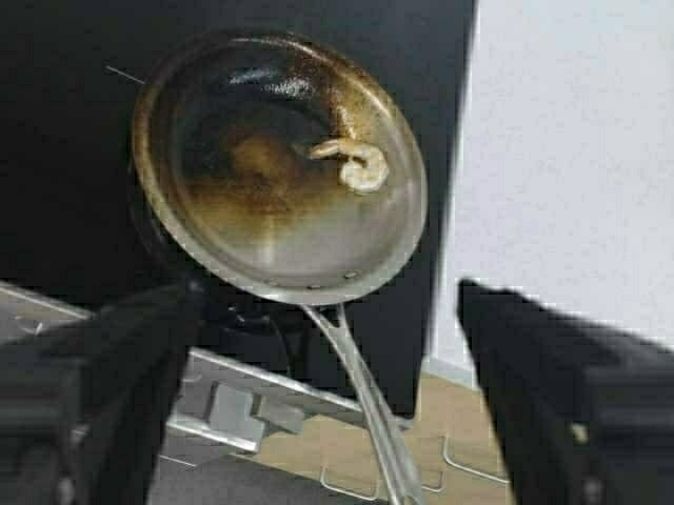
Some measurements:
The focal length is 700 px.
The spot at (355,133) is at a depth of 20.6 in.
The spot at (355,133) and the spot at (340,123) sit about 0.5 in from each other.
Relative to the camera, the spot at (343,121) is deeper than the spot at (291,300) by 3.1 in.
